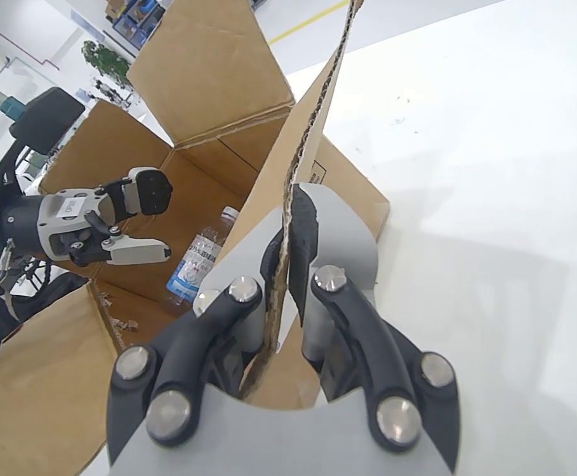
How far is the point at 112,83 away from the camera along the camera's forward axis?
6417mm

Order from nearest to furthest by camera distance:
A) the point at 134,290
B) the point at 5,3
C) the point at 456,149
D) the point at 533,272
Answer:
the point at 533,272, the point at 456,149, the point at 134,290, the point at 5,3

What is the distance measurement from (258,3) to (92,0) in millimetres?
2983

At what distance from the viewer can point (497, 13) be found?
34.3 centimetres

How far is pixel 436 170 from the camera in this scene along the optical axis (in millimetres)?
314

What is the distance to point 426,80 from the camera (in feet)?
1.25

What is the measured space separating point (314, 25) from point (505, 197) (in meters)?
2.86

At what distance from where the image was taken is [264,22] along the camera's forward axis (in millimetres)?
3670

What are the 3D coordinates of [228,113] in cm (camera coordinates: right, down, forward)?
(-6.6, -12.7, 30.6)

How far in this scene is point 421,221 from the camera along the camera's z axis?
30.1cm

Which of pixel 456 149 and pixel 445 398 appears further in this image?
pixel 456 149

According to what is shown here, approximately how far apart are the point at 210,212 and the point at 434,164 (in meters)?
0.32

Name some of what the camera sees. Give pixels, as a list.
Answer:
- bottle (200, 256)

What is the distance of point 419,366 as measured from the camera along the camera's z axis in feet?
0.24

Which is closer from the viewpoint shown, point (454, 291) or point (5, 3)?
point (454, 291)

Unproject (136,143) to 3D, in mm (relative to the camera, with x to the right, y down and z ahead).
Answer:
(-211, -128, 406)

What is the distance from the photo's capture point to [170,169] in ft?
1.40

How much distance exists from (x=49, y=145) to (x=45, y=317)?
0.22 meters
